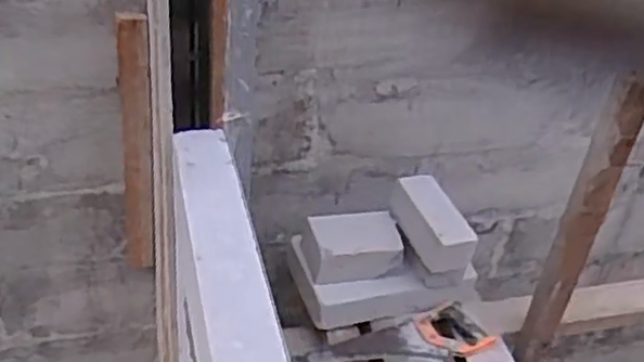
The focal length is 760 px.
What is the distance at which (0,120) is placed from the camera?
1.33m

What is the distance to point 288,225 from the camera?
1655mm

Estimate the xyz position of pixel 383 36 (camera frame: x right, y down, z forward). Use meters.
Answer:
(0.118, -0.280, 1.474)

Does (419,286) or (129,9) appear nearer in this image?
(129,9)

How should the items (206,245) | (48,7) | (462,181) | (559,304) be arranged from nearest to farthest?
(206,245), (48,7), (559,304), (462,181)

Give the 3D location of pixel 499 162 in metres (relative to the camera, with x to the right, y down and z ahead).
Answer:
(0.406, -0.044, 1.756)

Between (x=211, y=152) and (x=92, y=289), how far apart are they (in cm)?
75.3

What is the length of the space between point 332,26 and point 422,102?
0.890 feet

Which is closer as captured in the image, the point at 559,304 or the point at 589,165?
the point at 589,165

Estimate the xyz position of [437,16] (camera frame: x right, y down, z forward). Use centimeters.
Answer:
(22.4, -32.0, 148.4)

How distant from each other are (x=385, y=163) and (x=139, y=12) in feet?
2.05

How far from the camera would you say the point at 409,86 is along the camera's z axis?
1.54 m

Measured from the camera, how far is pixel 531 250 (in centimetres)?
198.2

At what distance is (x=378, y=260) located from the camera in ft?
4.84

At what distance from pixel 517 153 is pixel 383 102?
15.53 inches

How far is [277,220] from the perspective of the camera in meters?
1.65

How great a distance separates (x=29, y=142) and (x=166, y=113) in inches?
16.97

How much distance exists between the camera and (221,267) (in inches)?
33.70

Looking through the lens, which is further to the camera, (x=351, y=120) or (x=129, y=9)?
(x=351, y=120)

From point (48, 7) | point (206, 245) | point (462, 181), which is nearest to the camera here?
point (206, 245)

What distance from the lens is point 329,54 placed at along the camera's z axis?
145.8 centimetres

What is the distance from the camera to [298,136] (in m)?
1.54

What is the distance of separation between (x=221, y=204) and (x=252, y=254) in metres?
0.11
